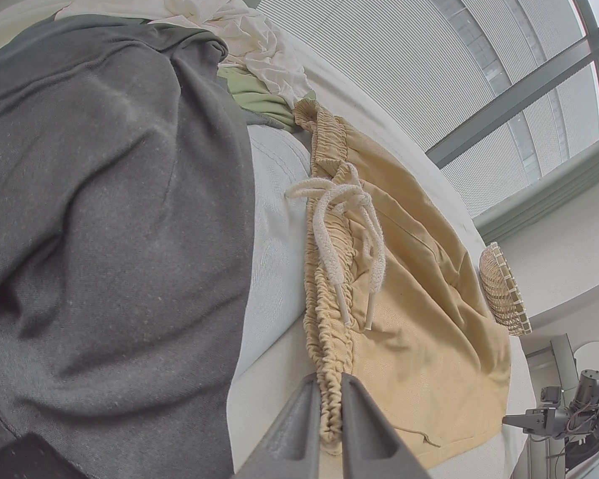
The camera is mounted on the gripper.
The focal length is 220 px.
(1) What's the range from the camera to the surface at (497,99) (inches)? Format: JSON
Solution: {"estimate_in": 35.3}
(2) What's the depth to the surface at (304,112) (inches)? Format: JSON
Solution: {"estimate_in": 9.2}
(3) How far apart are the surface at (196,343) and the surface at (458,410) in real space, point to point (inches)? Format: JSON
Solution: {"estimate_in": 10.0}
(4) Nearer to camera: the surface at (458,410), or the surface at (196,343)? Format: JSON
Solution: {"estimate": "surface at (196,343)"}
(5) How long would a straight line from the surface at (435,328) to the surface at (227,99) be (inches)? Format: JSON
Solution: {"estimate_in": 9.8}
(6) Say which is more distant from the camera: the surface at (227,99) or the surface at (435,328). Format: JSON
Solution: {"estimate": "surface at (435,328)"}
